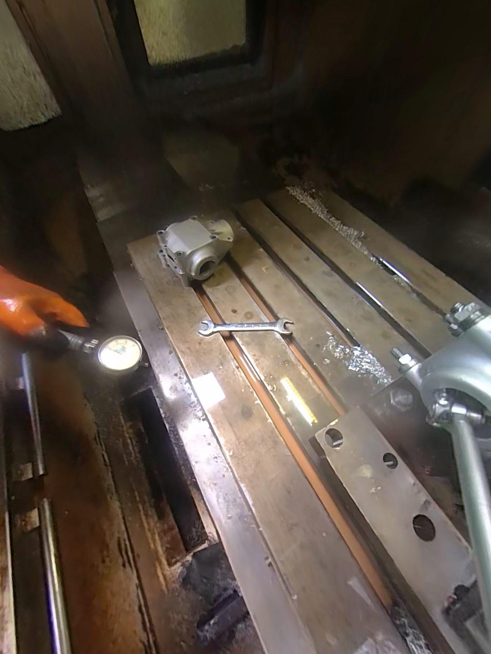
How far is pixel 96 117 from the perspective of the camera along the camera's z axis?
113.2cm

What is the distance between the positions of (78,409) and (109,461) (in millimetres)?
204

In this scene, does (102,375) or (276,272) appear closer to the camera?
(276,272)

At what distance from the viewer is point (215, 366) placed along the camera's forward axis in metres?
0.446

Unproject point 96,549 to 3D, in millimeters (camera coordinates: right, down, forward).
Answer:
(-374, 556, 614)

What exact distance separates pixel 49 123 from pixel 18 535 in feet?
4.927

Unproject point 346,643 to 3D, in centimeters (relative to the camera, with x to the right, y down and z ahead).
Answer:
(11.0, 34.7, 27.0)

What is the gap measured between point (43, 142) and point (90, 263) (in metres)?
0.521

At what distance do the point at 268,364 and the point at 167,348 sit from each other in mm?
244

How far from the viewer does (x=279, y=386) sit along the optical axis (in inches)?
16.69

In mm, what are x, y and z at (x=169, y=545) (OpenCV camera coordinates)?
(-225, 647, 727)

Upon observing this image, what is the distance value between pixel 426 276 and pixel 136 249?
672mm

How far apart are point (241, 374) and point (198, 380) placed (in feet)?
0.252

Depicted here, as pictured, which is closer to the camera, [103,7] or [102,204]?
[102,204]

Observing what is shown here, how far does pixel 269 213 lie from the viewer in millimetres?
673

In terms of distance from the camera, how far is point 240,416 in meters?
0.399

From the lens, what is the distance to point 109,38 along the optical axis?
111.1cm

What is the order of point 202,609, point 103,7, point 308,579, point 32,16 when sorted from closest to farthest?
point 308,579 → point 202,609 → point 32,16 → point 103,7

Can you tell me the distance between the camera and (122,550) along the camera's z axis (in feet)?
2.223

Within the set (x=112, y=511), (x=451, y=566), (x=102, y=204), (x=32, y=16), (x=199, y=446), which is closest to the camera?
(x=451, y=566)

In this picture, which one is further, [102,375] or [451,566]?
[102,375]

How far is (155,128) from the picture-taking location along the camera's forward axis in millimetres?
1169

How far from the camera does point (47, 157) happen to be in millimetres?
1078
